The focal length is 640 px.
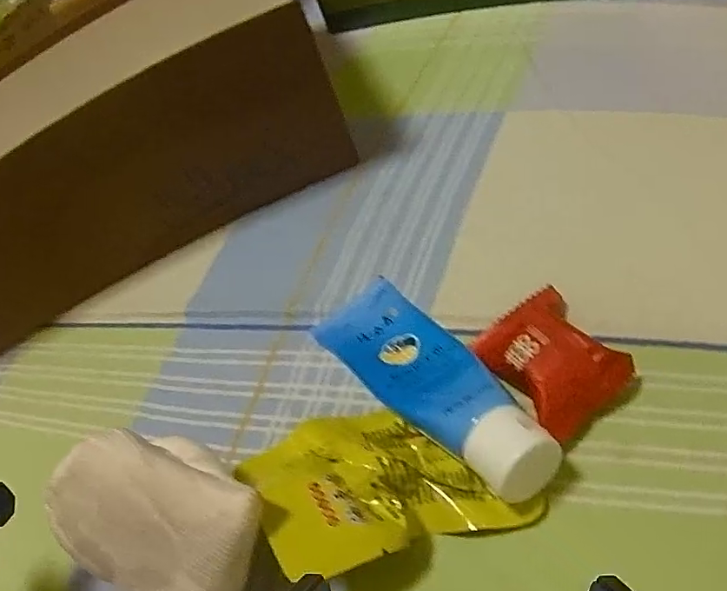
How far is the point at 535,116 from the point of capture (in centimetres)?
38.3

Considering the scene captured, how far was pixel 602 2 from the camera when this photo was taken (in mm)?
469

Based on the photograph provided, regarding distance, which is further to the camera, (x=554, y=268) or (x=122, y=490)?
(x=554, y=268)

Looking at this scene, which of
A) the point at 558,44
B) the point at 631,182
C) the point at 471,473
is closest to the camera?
the point at 471,473

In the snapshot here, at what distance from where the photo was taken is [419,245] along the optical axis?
0.34 meters

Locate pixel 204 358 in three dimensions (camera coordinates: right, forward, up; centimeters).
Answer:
(-8.4, 33.5, -3.1)

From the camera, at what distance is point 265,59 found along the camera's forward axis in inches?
13.24

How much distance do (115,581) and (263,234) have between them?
0.721 ft

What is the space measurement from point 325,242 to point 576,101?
0.18 meters

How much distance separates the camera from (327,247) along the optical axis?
0.36m

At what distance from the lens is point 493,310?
0.959 ft

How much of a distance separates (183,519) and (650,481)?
0.556 feet

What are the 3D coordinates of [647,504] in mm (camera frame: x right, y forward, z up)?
(103, 210, -74)

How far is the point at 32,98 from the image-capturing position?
0.53 m

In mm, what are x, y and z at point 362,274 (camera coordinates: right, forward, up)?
(-1, 335, 11)

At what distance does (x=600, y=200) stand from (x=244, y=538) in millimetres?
238

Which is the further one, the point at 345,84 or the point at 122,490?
the point at 345,84

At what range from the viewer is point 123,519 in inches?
8.40

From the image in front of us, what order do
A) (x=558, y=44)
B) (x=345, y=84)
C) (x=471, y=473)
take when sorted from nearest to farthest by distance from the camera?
(x=471, y=473)
(x=558, y=44)
(x=345, y=84)

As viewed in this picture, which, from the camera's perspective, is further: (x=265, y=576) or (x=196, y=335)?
(x=196, y=335)

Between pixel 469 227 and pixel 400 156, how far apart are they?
85mm

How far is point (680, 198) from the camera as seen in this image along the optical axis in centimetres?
30.4

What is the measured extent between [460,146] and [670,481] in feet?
0.78
